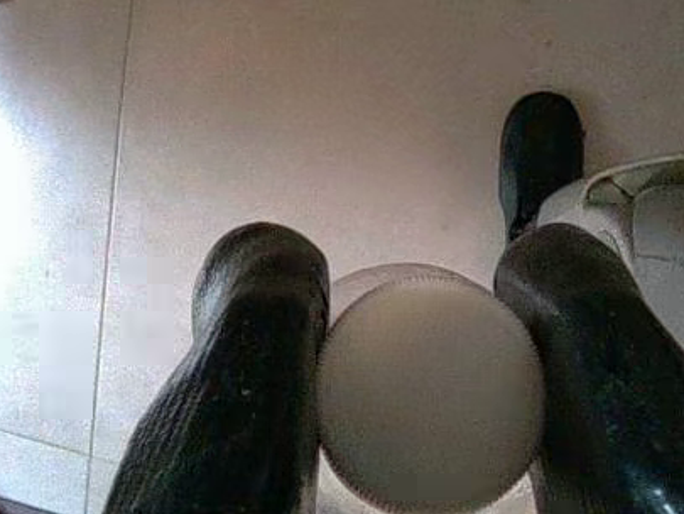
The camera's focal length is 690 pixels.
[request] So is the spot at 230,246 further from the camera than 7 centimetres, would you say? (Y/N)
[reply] Y
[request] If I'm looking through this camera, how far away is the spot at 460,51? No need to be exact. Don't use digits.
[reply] Sixty centimetres
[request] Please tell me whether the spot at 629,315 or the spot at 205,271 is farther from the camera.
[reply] The spot at 205,271
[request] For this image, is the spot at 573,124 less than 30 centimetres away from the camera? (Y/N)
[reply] N
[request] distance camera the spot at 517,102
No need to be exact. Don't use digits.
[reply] Sixty centimetres
